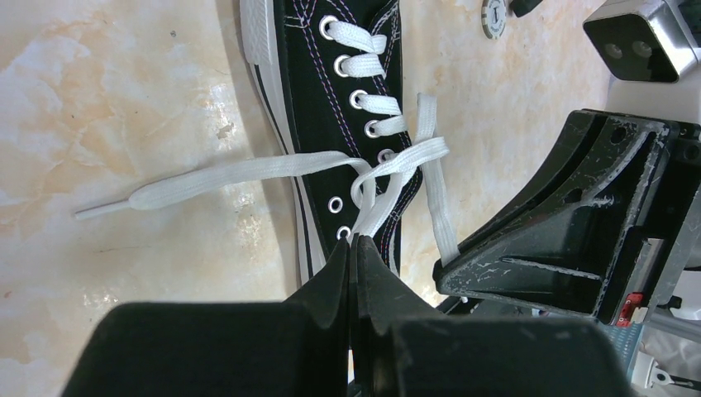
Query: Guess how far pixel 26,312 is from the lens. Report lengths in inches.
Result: 5.1
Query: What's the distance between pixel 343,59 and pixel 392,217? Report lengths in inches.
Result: 3.5
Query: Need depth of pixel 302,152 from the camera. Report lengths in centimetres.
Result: 17.1
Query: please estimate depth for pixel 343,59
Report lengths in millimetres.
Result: 161
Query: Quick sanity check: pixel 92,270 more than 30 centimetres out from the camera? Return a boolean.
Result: false
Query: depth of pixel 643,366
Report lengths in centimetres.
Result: 121.0
